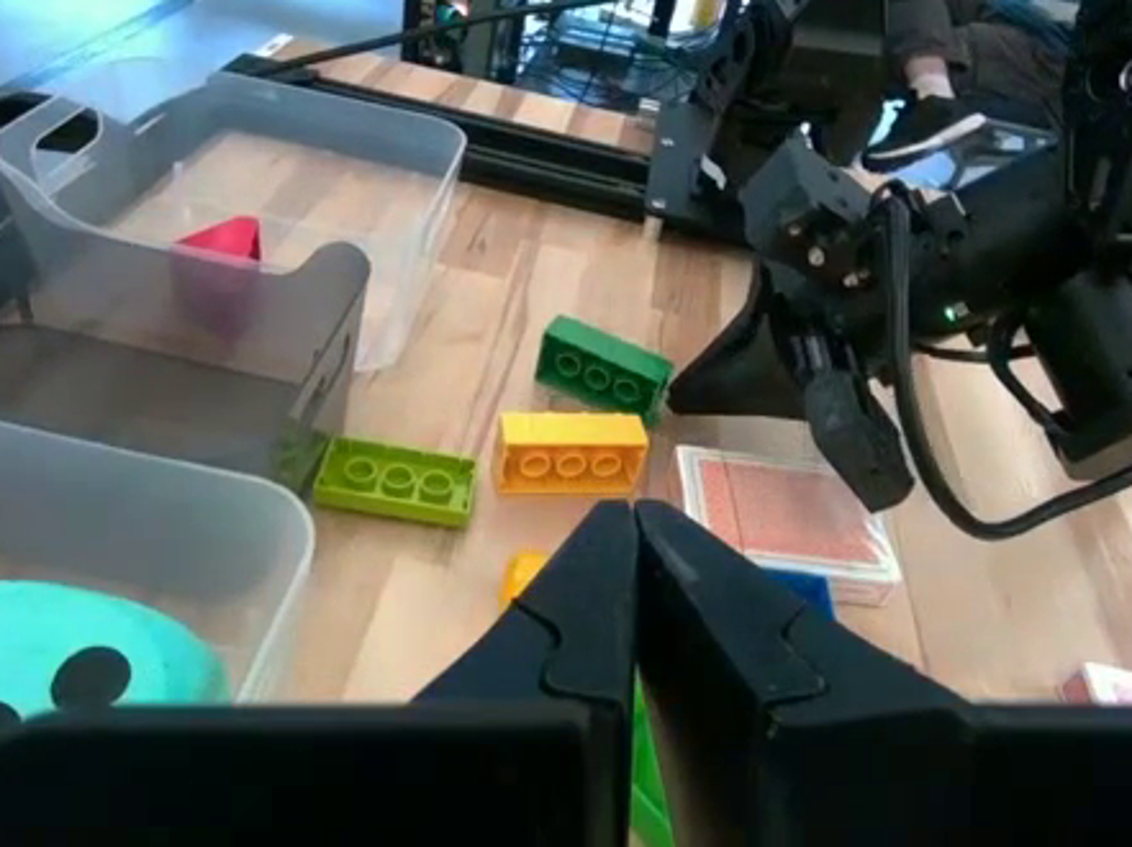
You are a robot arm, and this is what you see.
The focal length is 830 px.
<question>Distance between the yellow brick at pixel [568, 453] and the green brick at pixel [381, 478] please
Report lengths in meters. Just the number.</question>
<answer>0.081</answer>
<question>Quick question, how long is the yellow brick at pixel [568, 453] in meters? Just the number.</question>
<answer>0.066</answer>
